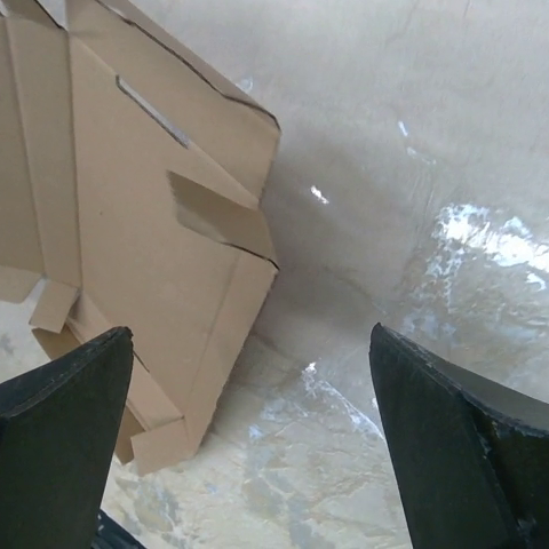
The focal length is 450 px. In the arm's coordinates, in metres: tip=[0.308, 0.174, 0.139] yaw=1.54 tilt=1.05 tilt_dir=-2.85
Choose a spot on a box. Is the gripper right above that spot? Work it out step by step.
Box: pixel (81, 159)
Spot straight below the gripper: (354, 330)
Gap right in the picture ≈ -0.125 m
Gap up in the picture ≈ 0.093 m
Picture right, in the arm's axes = (cos(yaw), sin(yaw)) = (cos(1.54), sin(1.54)) = (0.031, 1.000)
Picture up, in the arm's axes = (-sin(yaw), cos(yaw)) = (-1.000, 0.031)
Move = gap right × picture right + gap up × picture up = -0.125 × (0.031, 1.000) + 0.093 × (-1.000, 0.031) = (-0.097, -0.122) m
Goal = tip + move = (0.308, 0.174) + (-0.097, -0.122) = (0.211, 0.052) m
Distance to move = √((-0.097)² + (-0.122)²) = 0.156 m
Lined up (within 0.02 m)? 0.156 ≥ 0.02, so no
